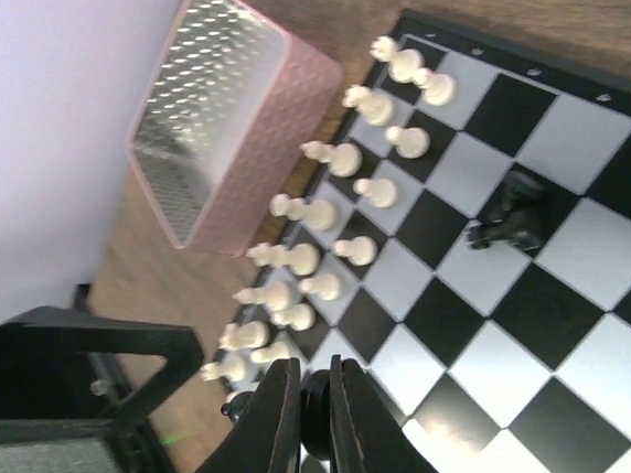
So how far away from us is the spot at x=470, y=428 in this picture? Use cm. Just the number.
19.0

Based on this photo, what's the distance between the spot at x=606, y=265 and the spot at x=545, y=64? Use cm. Just the number.
9.0

distance camera the spot at x=386, y=268
Use cm. Just the number.
23.0

